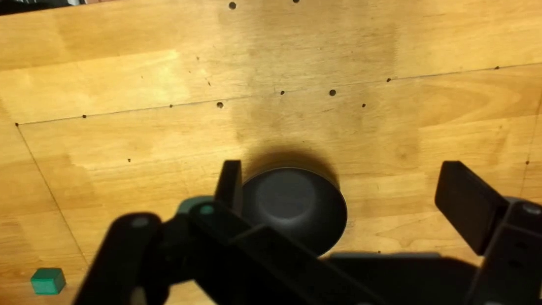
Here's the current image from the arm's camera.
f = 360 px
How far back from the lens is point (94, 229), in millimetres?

630

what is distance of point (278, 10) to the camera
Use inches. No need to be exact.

19

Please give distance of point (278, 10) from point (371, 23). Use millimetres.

126

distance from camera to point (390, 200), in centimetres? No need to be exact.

59

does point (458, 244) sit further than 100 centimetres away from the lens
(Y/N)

N.

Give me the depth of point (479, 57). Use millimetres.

496

